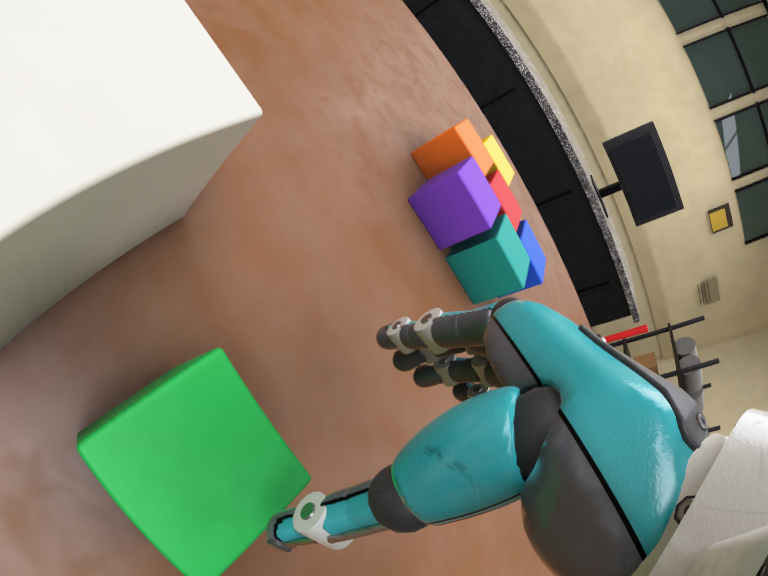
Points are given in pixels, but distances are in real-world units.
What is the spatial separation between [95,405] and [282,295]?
0.109 metres

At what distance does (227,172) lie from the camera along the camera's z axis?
185 mm

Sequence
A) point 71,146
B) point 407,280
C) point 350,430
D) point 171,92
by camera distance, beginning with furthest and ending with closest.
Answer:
1. point 407,280
2. point 350,430
3. point 171,92
4. point 71,146

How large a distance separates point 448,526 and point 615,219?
477.9 centimetres

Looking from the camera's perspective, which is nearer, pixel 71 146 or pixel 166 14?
pixel 71 146

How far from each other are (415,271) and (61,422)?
248mm

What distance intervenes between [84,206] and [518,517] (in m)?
0.393

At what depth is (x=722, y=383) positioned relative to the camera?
11.252 ft

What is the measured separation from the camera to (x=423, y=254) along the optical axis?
0.303 meters

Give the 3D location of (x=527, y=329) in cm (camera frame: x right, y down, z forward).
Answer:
(2.9, 0.8, 7.0)

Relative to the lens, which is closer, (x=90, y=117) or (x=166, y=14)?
(x=90, y=117)

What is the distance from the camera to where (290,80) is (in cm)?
24.5

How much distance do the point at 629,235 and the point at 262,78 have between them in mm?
4879

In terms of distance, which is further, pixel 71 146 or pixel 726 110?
pixel 726 110

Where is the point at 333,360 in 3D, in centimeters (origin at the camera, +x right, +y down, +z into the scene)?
(-2.8, 4.0, 20.2)

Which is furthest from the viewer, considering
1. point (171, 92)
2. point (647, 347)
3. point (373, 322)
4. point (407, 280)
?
point (647, 347)

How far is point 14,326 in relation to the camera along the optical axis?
0.081 metres

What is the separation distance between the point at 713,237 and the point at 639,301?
140.5 cm

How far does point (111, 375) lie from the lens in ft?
0.379

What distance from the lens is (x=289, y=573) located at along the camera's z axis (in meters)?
0.138

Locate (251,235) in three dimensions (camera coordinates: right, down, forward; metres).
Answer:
(-0.070, -0.028, 0.186)

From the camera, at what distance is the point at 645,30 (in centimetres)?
258.4

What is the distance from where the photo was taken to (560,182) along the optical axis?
194.7cm
